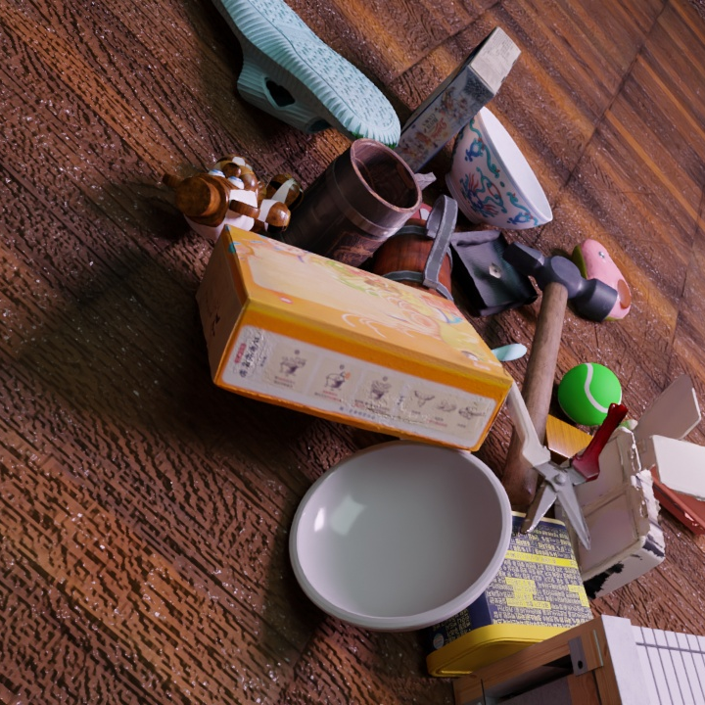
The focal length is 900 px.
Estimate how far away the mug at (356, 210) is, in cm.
76.7
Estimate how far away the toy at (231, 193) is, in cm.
68.3
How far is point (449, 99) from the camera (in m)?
0.932
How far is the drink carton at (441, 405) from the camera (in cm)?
75.8
